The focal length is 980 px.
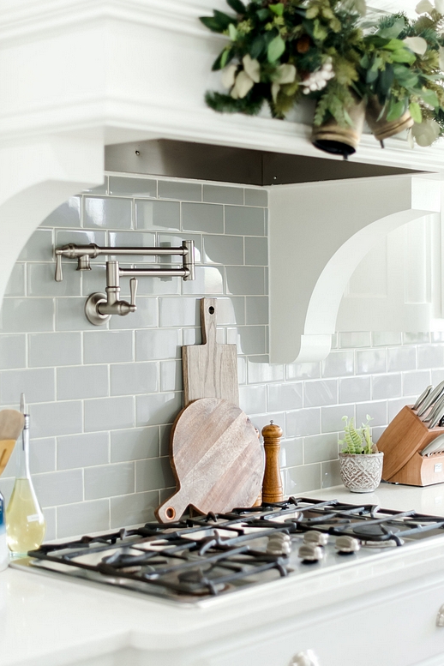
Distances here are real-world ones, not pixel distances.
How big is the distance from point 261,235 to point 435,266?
1.63 ft

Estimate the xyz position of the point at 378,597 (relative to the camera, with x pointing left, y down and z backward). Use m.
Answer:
(-0.32, 0.54, -2.01)

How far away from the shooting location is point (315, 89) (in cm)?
174

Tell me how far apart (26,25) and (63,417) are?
0.92m

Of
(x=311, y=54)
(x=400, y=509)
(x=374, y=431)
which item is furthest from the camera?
(x=374, y=431)

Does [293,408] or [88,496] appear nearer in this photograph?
[88,496]

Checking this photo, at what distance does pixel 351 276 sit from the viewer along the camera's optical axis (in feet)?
9.18

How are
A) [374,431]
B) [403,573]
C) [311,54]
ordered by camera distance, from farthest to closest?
[374,431], [403,573], [311,54]

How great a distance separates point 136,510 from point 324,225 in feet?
2.86

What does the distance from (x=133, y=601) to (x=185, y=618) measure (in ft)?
0.44

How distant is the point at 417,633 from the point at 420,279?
1004 millimetres

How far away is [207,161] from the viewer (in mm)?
2440

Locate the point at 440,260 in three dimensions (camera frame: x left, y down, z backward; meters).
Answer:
(-0.61, -0.20, -2.74)

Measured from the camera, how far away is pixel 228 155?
8.06 feet

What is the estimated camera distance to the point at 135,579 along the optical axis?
1.82 m

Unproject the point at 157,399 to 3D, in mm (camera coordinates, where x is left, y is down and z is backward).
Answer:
(160, 165, -2441)

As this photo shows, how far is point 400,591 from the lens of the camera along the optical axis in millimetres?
2058

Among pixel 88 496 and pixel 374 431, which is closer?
pixel 88 496

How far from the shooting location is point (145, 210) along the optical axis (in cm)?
240

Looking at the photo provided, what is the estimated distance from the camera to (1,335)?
6.98ft

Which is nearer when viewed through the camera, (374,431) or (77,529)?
(77,529)

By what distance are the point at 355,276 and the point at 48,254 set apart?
0.95 metres

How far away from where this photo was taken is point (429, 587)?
2128 millimetres
